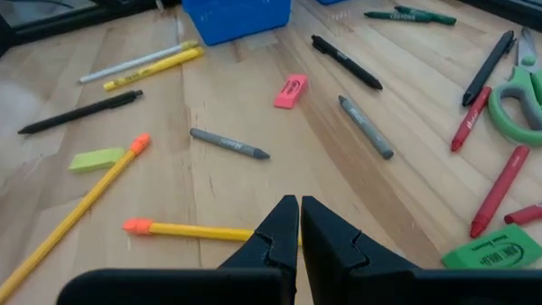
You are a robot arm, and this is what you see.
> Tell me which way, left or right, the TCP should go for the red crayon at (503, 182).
Right
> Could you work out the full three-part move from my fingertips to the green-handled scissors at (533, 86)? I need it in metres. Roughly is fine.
Right: 0.21 metres / up: 0.03 metres / forward: 0.16 metres
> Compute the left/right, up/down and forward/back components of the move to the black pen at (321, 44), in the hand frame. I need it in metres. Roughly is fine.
Right: 0.05 metres / up: 0.06 metres / forward: 0.29 metres
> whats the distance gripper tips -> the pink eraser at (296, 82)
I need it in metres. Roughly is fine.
~0.22 metres
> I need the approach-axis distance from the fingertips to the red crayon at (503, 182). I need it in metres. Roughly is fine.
~0.08 metres
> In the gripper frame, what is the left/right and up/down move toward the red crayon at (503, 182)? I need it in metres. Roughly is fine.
Right: 0.14 metres / down: 0.03 metres
